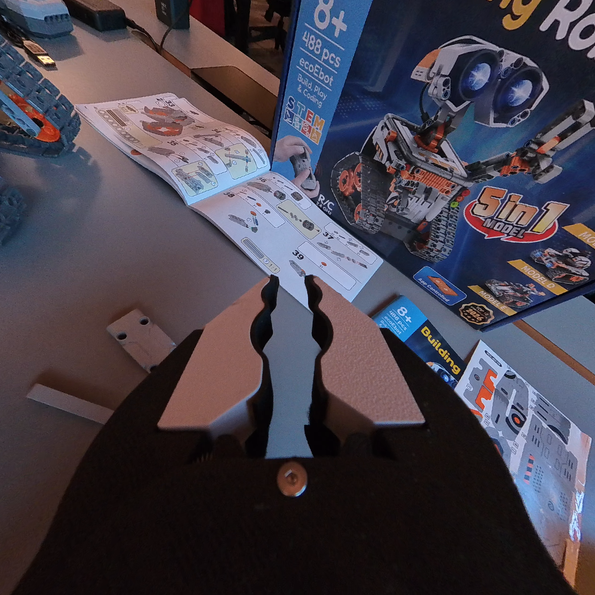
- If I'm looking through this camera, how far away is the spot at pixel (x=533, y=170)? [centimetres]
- The camera is 17.9 cm from the spot at pixel (x=533, y=170).
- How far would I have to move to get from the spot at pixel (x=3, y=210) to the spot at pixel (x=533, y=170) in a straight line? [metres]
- roughly 0.361 m
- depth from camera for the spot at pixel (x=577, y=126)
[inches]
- I'd say 6.1 in.
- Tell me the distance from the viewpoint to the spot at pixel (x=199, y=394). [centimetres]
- It's about 7.1 cm away.
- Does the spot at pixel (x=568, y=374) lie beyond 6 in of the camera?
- yes
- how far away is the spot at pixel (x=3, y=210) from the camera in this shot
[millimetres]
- The spot at pixel (x=3, y=210) sits about 172 mm away.
